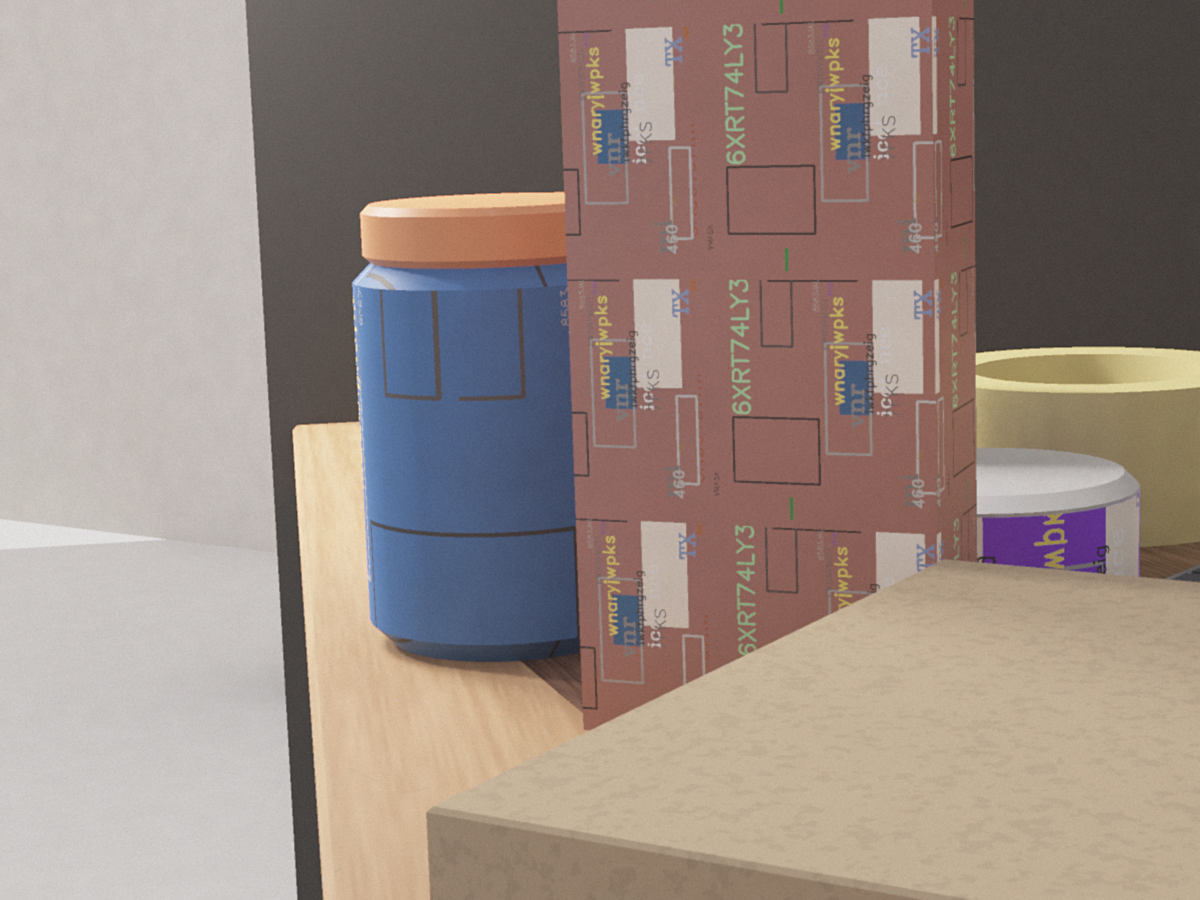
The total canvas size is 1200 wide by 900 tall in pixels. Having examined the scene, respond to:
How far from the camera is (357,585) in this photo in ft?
2.242

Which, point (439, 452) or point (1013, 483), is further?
point (1013, 483)

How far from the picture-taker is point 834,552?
491 millimetres

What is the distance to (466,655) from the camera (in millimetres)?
587

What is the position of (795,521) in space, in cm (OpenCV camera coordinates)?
(4.2, 1.5, 49.4)

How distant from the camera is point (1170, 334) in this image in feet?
3.468

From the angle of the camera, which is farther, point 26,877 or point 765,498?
point 26,877

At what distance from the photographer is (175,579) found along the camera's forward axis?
4.593 m

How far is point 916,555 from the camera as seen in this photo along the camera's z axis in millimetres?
485

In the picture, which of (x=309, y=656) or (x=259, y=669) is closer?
(x=309, y=656)

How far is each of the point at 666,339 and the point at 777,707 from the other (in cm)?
14.4

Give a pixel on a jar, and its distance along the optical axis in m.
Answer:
(468, 426), 0.572 m

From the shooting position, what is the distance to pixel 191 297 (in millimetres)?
4849

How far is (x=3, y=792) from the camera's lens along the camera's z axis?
323.4cm

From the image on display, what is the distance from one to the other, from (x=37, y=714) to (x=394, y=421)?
3.193m

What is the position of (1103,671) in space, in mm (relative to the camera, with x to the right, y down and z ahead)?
(85, 37, 386)

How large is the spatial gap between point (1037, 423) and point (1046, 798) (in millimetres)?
388

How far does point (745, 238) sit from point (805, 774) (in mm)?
178
